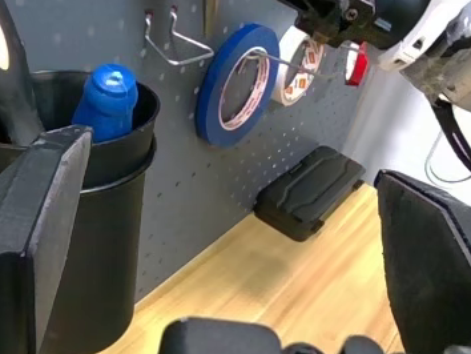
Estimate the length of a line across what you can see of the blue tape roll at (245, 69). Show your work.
Actual span ≈ 11.4 cm
Edge pixels: (212, 146), (264, 26)
Span in the image = √((264 - 212)² + (146 - 26)²) = 131 px
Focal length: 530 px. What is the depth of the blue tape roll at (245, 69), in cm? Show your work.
Depth = focal length × actual span / span in the image = 530 × 11.4 / 131 = 46.1 cm
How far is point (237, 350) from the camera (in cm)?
6.5
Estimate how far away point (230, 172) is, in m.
0.550
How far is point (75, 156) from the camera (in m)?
0.109
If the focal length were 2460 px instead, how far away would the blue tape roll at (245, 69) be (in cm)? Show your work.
Depth = focal length × actual span / span in the image = 2460 × 11.4 / 131 = 214.1 cm
